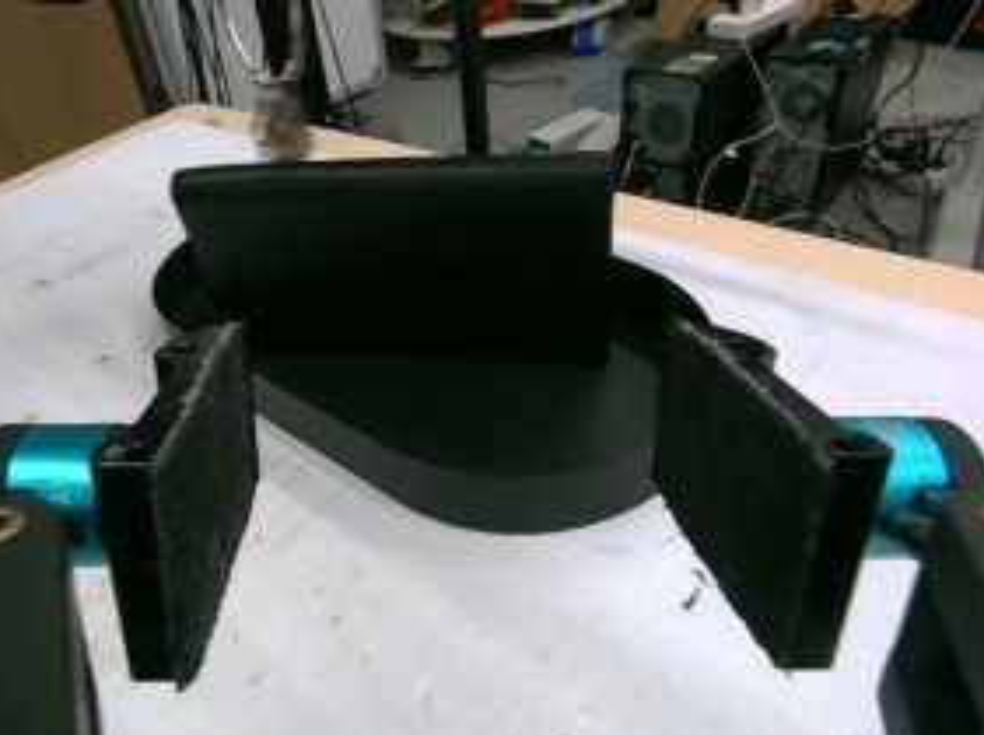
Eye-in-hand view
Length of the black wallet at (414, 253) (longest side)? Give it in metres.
0.186

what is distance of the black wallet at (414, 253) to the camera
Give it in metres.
0.322

